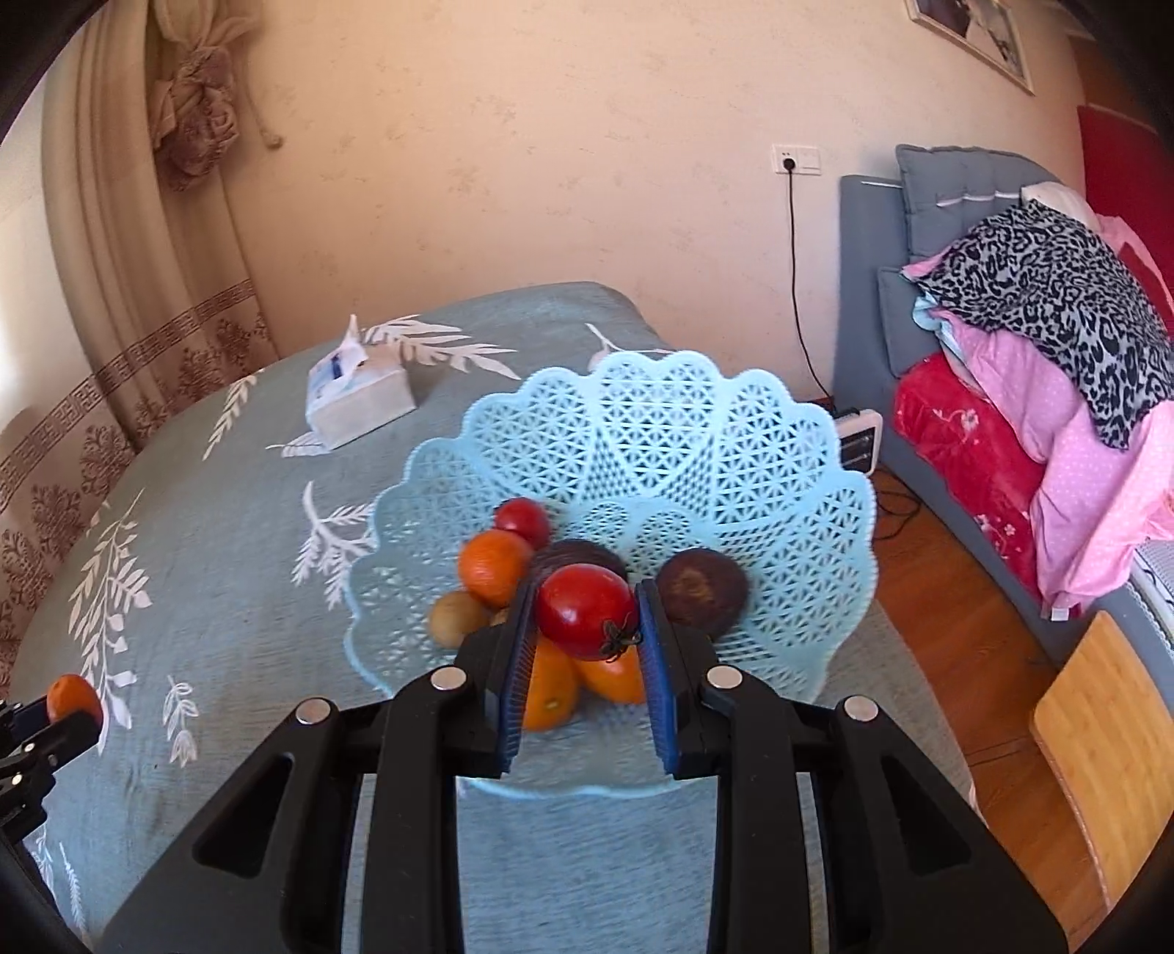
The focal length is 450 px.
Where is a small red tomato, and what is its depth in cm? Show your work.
Position in the image: (585, 607)
Opposite edges: (586, 563), (586, 660)
Size in the image = 660 - 563 = 97 px
Real size ≈ 2.5 cm
Depth = focal length * real size / size in the image = 450 * 2.5 / 97 = 11.6 cm
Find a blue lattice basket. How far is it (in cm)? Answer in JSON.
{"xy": [646, 459], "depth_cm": 24.4}
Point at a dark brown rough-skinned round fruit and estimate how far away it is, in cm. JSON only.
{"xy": [703, 588], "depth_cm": 16.5}
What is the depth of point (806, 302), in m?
1.231
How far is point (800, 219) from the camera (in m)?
1.063
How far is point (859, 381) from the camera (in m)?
1.258
